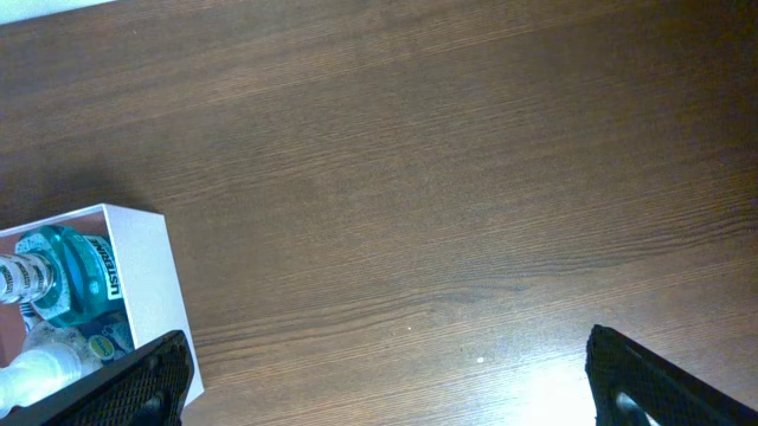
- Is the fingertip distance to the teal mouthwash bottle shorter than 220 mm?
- No.
